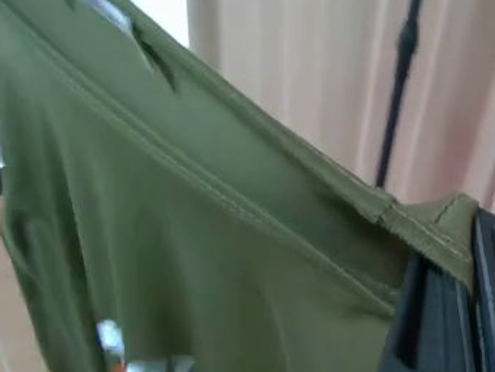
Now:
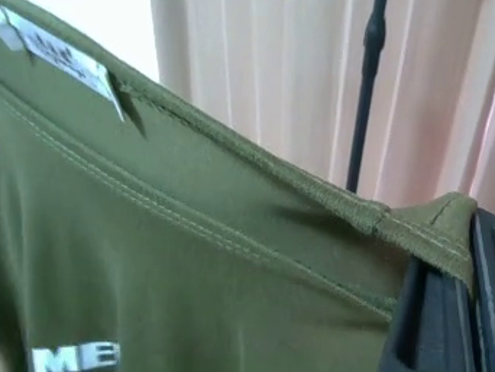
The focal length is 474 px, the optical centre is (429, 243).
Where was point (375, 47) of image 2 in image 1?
[407, 50]
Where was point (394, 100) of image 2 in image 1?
[423, 104]
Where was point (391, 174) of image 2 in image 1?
[417, 177]
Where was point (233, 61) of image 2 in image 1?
[265, 63]
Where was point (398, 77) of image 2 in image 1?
[428, 82]
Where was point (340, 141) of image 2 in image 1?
[368, 143]
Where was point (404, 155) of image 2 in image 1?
[431, 159]
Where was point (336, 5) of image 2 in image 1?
[369, 10]
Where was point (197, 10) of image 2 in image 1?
[232, 14]
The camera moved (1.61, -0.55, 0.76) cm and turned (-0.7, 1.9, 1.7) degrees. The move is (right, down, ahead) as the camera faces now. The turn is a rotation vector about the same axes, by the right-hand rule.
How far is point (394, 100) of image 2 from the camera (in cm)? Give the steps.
In image 1: (423, 104)
Lens distortion: small
Corrected for the turn = (423, 104) rotated by (0.7, -1.9, -1.7) degrees = (403, 98)
Parallax in x = 403 − 394 = 9 px, too small to triangulate
Depth by eye ≈ 92.7 cm
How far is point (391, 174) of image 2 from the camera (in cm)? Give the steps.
In image 1: (417, 177)
Lens distortion: small
Corrected for the turn = (417, 177) rotated by (0.7, -1.9, -1.7) degrees = (399, 172)
Parallax in x = 399 − 391 = 8 px, too small to triangulate
Depth by eye ≈ 99.5 cm
